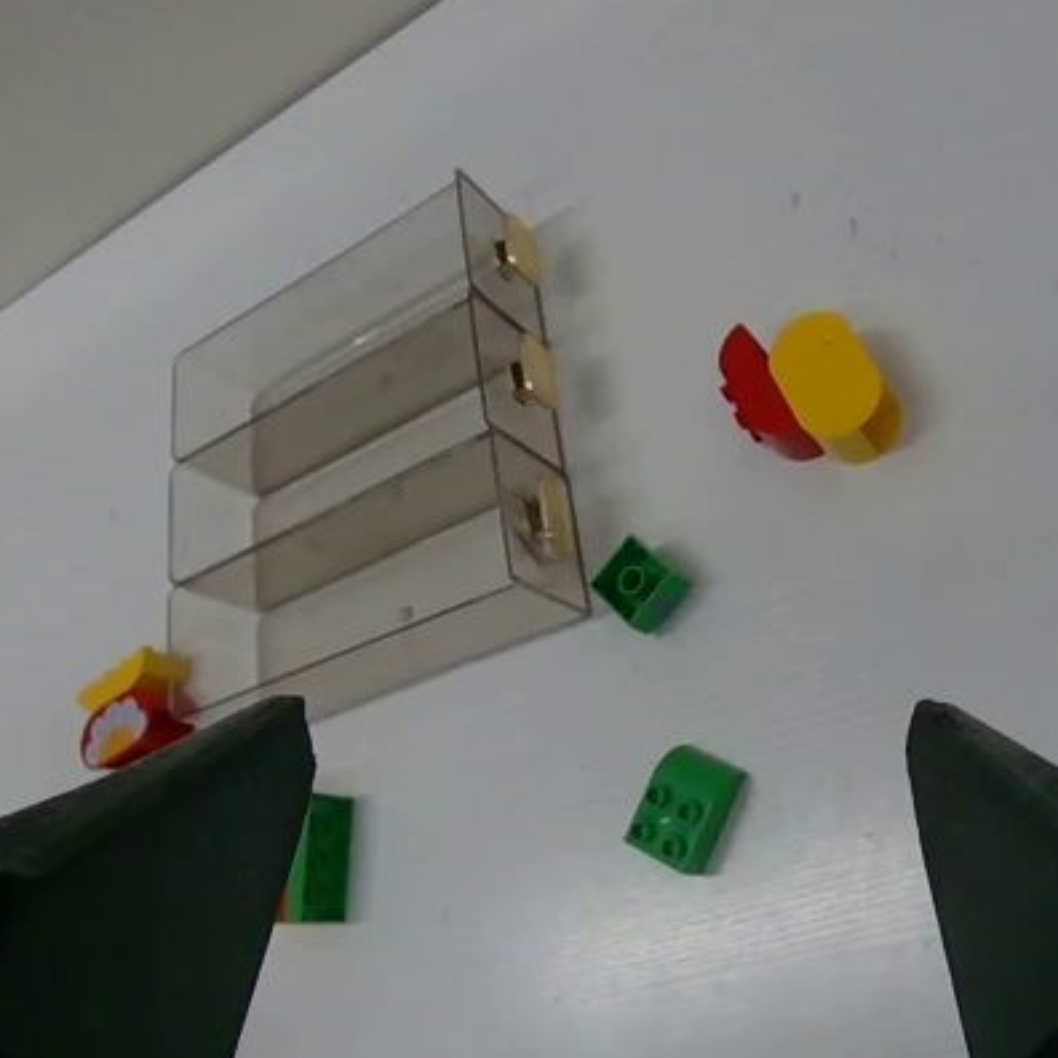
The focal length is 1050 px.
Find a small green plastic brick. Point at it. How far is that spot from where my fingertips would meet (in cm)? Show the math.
Where the fingertips would meet: at (604, 728), depth ≈ 14.9 cm
Small green plastic brick: at (682, 805), depth ≈ 43.5 cm
Ahead = object depth - fingertip depth = 43.5 - 14.9 = 28.6 cm
Right of the fingertips ≈ 2.1 cm
Down from the fingertips ≈ 6.9 cm
Distance = √(ahead² + right² + down²) = √(28.6² + 2.1² + 6.9²) = 29.5 cm
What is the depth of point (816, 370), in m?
0.443
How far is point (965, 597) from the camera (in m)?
0.417
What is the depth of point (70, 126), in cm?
75.5
